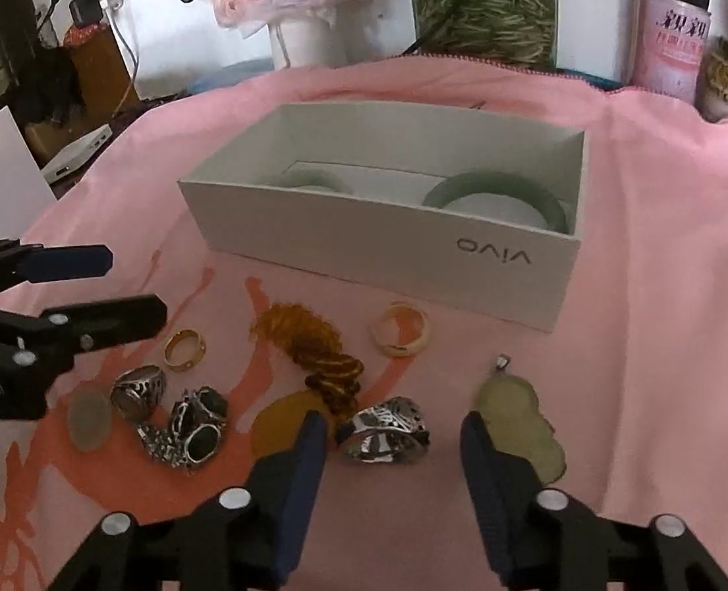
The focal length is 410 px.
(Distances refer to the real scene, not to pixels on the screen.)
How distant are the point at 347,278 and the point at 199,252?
0.099 meters

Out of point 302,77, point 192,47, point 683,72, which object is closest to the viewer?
point 683,72

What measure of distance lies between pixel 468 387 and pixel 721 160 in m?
0.267

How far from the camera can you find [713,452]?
0.096m

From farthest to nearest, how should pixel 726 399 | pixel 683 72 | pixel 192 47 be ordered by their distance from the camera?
pixel 192 47
pixel 683 72
pixel 726 399

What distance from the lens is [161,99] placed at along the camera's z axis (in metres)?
0.550

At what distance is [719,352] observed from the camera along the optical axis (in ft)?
0.393

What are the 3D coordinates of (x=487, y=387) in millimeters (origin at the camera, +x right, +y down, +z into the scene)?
(43, 32, 135)

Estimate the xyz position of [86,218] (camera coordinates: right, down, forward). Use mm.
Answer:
(-249, -73, 297)

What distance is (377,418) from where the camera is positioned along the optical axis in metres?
0.119

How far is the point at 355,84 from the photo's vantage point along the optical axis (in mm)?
284

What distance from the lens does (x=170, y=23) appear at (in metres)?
0.448

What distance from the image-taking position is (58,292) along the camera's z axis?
23.3 centimetres

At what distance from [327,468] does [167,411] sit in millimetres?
77

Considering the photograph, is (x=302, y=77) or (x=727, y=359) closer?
(x=727, y=359)

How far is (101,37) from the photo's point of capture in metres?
1.380

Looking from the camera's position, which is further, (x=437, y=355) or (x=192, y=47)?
(x=192, y=47)

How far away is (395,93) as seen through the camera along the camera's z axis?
277mm

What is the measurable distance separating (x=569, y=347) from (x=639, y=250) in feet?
0.248

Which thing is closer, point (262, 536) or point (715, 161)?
point (262, 536)

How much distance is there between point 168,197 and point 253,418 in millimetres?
213

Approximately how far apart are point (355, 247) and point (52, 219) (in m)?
0.345

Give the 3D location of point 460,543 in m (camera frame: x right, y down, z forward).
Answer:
(0.028, 0.074, 0.102)
